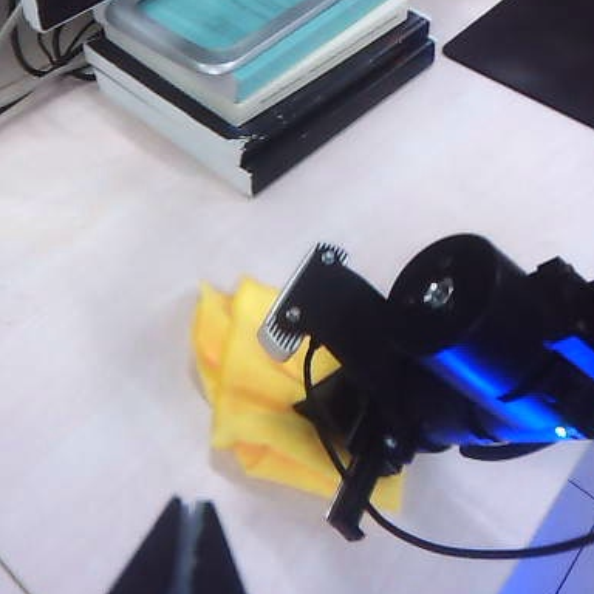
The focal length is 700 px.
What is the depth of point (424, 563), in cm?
42.6
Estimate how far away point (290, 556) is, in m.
0.425
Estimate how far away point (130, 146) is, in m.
0.659
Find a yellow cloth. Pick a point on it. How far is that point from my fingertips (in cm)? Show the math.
Where the fingertips would meet: pixel (190, 512), depth ~ 9.5 cm
Yellow cloth: pixel (254, 390), depth ~ 47.4 cm
Ahead = object depth - fingertip depth = 47.4 - 9.5 = 37.9 cm
Right of the fingertips ~ 0.6 cm
Down from the fingertips ~ 7.0 cm
Straight-line distance = sqrt(ahead**2 + right**2 + down**2) = sqrt(37.9**2 + 0.6**2 + 7.0**2) = 38.5 cm
